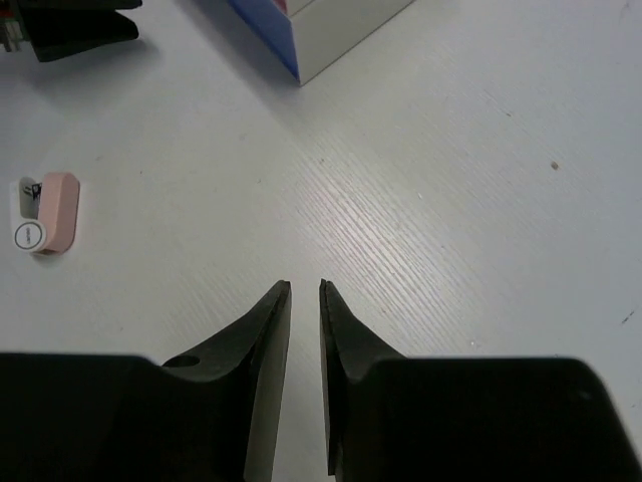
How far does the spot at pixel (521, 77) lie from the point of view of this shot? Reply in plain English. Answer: Somewhere near 32.8 centimeters.
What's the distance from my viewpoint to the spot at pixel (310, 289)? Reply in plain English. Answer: 30.4 centimeters or so.
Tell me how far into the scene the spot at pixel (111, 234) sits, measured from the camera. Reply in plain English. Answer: It's roughly 31.8 centimeters from the lens.
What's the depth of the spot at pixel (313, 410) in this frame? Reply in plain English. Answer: That's 28.9 centimeters.
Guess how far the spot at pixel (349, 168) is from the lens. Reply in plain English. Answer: It's about 31.9 centimeters away.
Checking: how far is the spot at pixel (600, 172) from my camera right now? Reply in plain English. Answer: The spot at pixel (600, 172) sits about 31.2 centimeters away.
